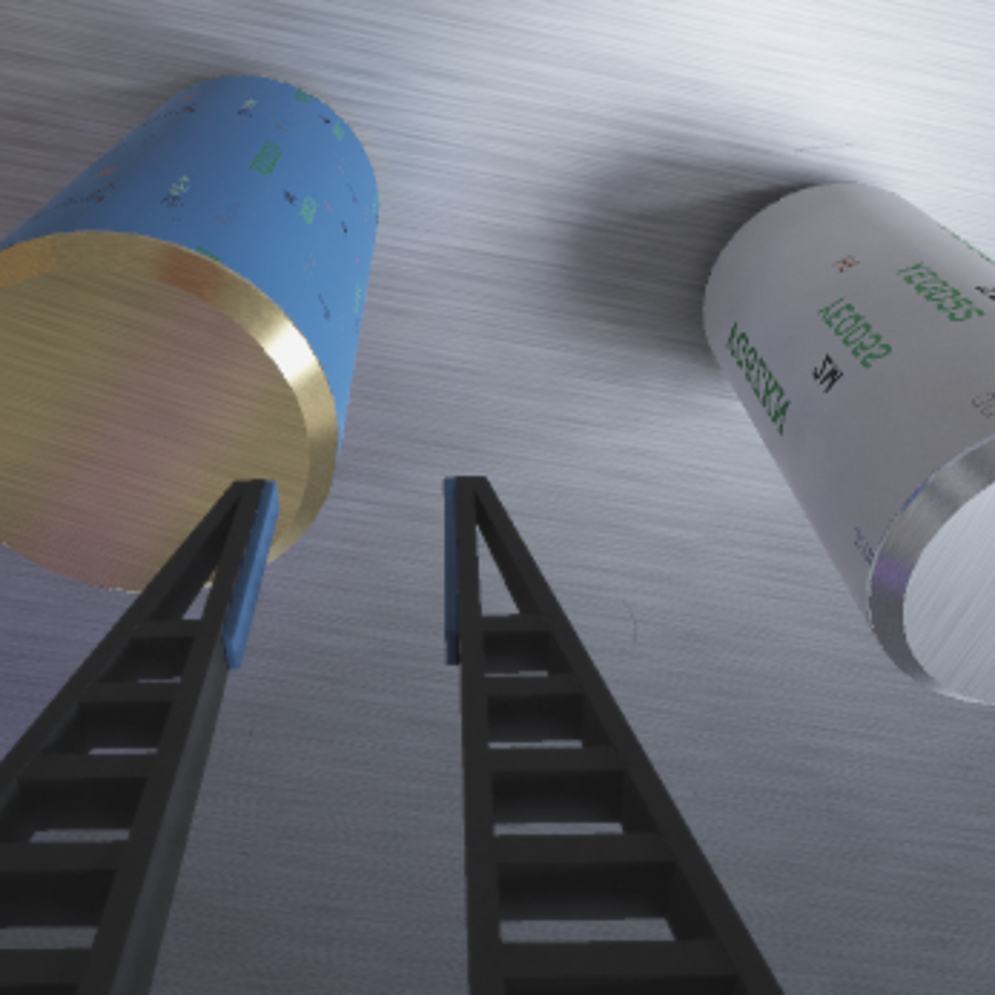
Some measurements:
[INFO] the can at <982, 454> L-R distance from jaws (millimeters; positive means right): 94
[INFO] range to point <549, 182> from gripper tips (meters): 0.162
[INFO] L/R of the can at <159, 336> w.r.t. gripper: left
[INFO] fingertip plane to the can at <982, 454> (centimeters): 3.7
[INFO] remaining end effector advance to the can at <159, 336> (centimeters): 3.4
